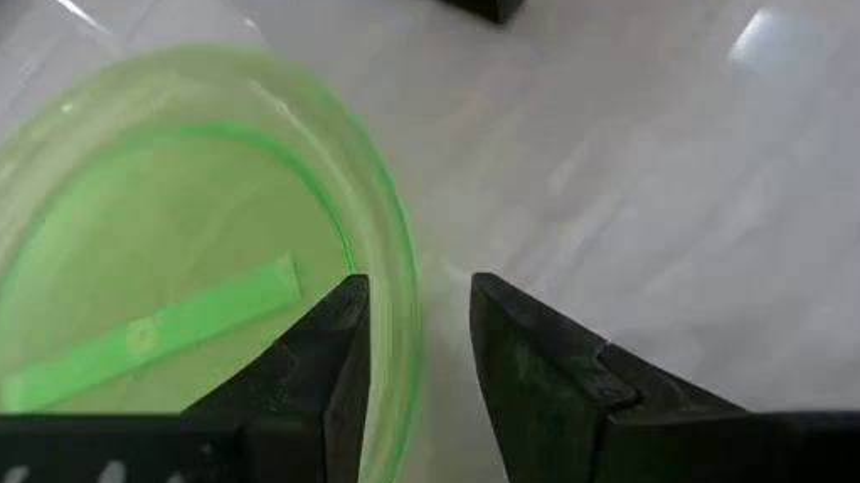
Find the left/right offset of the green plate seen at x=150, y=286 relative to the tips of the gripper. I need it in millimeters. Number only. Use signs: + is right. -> -74
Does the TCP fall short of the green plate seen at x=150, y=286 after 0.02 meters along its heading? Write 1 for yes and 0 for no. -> 1
